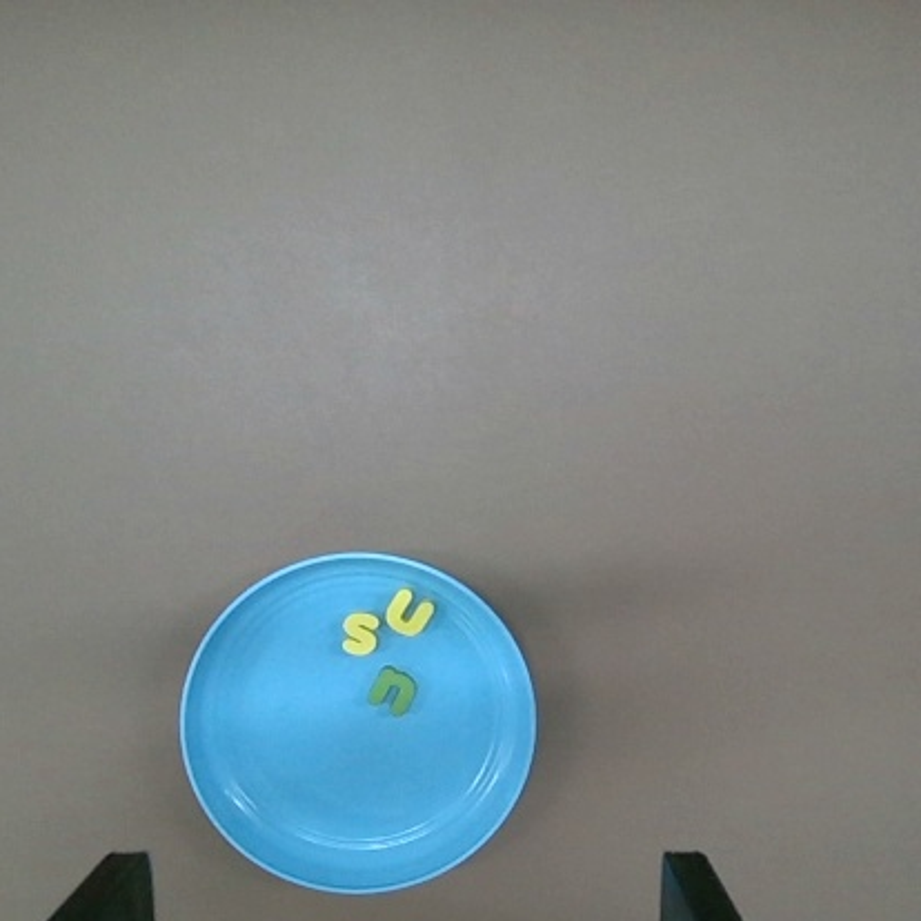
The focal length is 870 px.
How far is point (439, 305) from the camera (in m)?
0.477
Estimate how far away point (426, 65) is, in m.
0.460
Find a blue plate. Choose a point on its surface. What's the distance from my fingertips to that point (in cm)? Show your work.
Where the fingertips would meet: pixel (411, 869), depth ≈ 16.4 cm
Blue plate: pixel (361, 768), depth ≈ 50.3 cm
Forward = object depth - fingertip depth = 50.3 - 16.4 = 33.9 cm
Right of the fingertips ≈ -5.0 cm
Down from the fingertips ≈ 6.9 cm
Distance = sqrt(forward^2 + right^2 + down^2) = sqrt(33.9^2 + (-5.0)^2 + 6.9^2) = 35.0 cm
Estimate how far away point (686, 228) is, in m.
0.481
